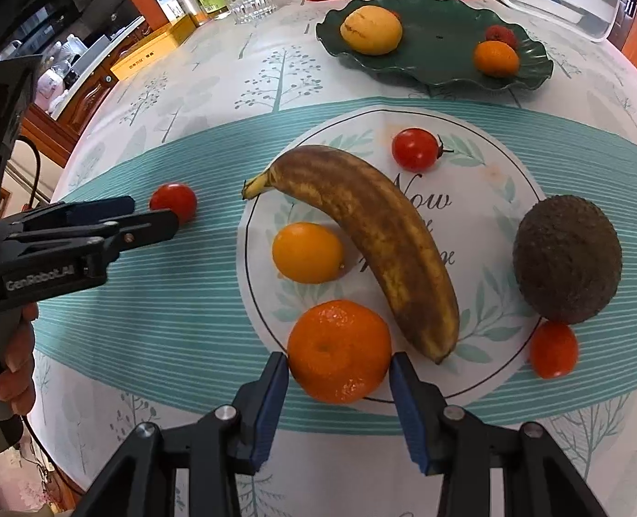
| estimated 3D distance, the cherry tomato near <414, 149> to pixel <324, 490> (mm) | 198 |
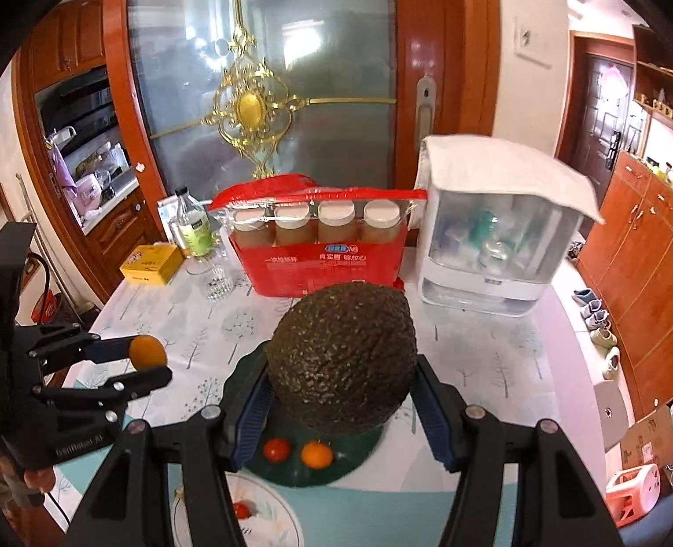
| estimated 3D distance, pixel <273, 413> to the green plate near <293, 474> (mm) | 99 |
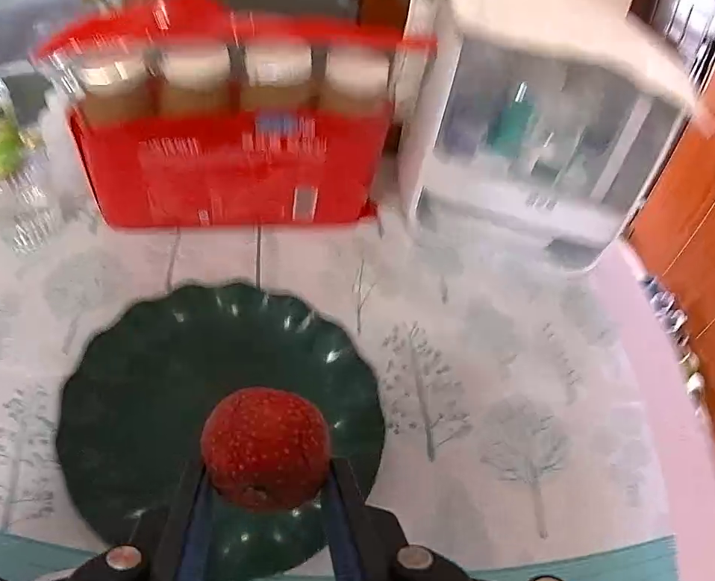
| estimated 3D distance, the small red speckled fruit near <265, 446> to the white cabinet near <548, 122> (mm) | 408 |
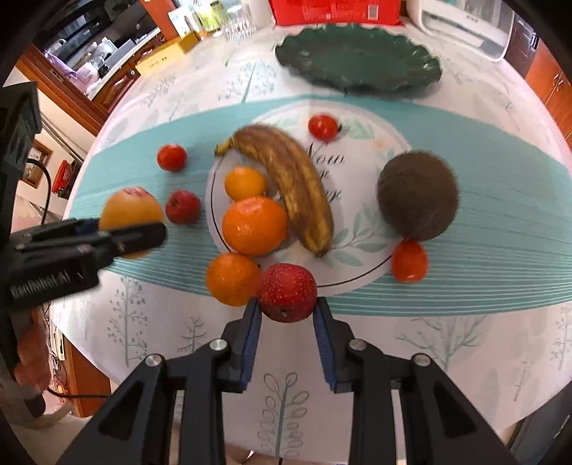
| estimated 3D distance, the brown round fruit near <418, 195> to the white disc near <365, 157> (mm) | 87 |
